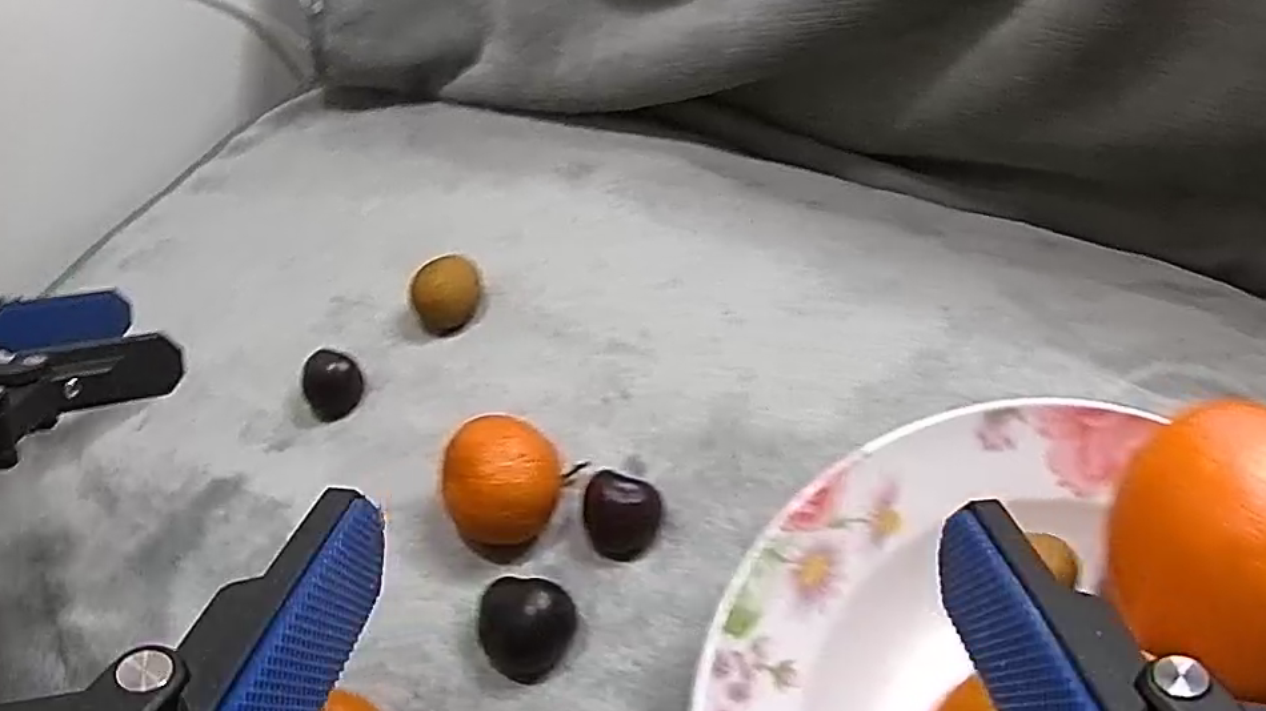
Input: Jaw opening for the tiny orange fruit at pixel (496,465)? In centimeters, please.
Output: Approximately 3.4 cm.
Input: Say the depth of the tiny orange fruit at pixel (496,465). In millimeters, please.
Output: Depth: 219 mm.
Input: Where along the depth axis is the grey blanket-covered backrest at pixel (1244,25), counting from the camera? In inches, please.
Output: Depth: 8.6 in.
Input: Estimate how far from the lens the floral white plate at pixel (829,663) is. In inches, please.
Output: 7.0 in from the camera.
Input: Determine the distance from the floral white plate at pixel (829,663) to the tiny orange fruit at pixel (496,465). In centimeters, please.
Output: They're about 10.3 cm apart.
